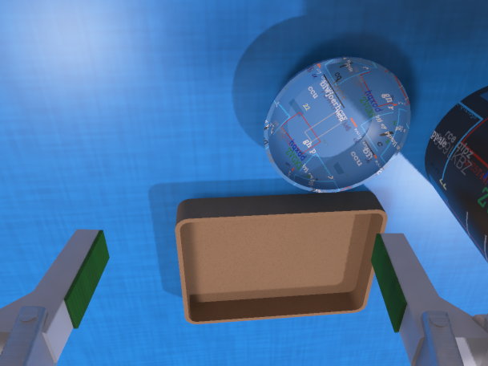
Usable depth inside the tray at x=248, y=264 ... 1.9 centimeters
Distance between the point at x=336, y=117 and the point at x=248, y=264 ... 13.6 centimeters
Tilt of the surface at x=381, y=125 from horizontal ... 35 deg
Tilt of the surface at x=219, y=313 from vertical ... 0 deg
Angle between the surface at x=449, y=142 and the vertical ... 3 deg
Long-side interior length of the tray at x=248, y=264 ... 14.0 centimeters
